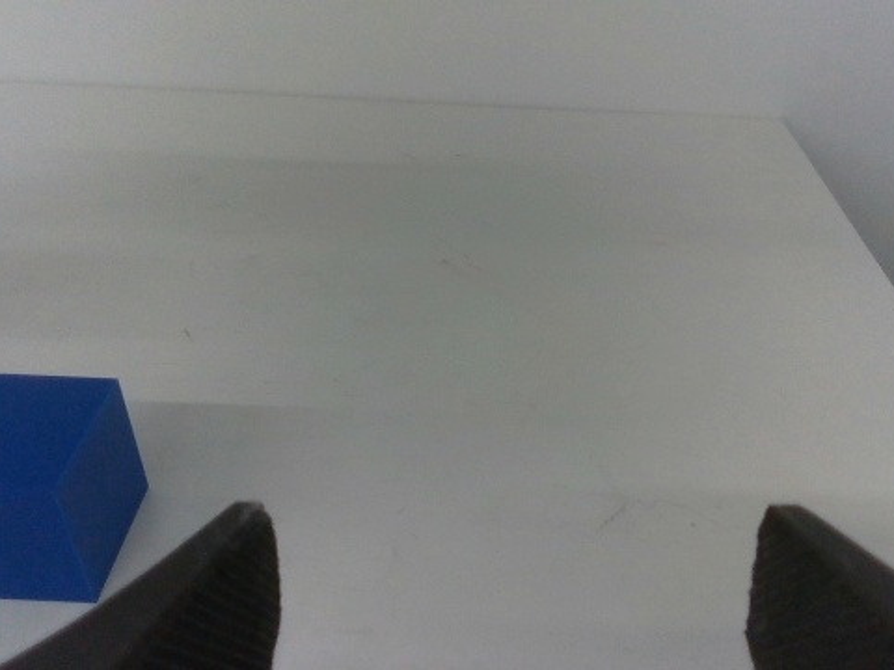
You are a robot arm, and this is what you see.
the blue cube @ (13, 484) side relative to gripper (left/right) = Left
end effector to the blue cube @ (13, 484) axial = 11 centimeters
